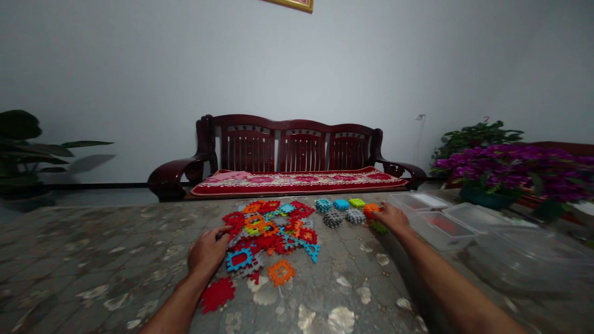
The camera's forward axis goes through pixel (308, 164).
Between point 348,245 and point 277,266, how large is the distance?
0.202m

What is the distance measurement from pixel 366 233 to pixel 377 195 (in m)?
0.335

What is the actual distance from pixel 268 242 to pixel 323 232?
17.0 centimetres

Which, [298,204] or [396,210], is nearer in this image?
[396,210]

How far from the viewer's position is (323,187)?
102.0 cm

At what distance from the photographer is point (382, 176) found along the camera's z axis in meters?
1.449

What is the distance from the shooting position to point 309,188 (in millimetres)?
989

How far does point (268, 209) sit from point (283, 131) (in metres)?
1.044

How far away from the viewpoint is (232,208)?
1.797 ft

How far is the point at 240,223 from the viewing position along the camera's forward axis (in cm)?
44.7

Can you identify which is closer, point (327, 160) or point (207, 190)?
point (207, 190)

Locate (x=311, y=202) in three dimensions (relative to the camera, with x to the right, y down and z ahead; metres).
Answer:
(0.012, 0.213, 0.624)

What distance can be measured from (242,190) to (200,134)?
0.754 meters

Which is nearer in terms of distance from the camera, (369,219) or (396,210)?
(396,210)

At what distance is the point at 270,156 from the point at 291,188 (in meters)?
0.559

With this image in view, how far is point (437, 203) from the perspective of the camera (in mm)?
583

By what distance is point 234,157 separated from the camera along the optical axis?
4.240ft

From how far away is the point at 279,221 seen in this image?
0.451 m

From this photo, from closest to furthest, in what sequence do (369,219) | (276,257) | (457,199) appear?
(276,257) → (369,219) → (457,199)

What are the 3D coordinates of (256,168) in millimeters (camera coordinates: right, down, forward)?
(-468, 39, 1323)

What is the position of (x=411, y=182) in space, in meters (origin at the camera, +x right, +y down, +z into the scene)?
(0.833, 0.191, 1.178)

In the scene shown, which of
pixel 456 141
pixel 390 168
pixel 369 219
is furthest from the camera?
pixel 456 141

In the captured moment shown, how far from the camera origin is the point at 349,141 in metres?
1.556
